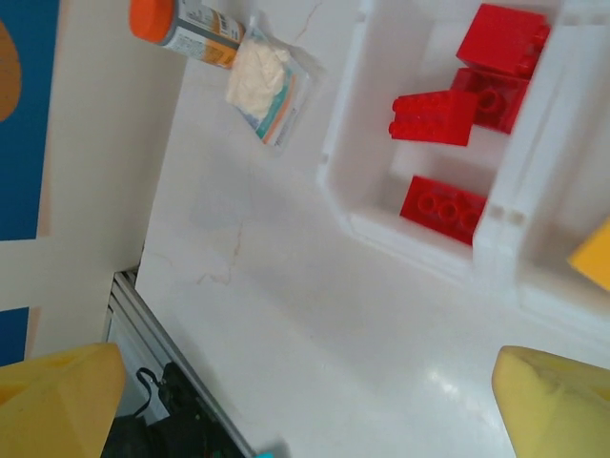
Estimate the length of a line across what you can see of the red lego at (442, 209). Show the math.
True size ≈ 3.1 cm
Edge pixels: (435, 230), (451, 186)
Apparent size = √((451 − 435)² + (230 − 186)²) = 47 px
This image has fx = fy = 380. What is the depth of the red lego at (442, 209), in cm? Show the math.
Distance from the camera = focal length × true size / apparent size = 380 × 3.1 / 47 = 25.1 cm
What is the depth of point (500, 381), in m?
0.092
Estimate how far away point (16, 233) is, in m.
0.517
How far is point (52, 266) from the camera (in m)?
0.576
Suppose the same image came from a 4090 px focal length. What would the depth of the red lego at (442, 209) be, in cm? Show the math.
Distance from the camera = focal length × true size / apparent size = 4090 × 3.1 / 47 = 269.8 cm
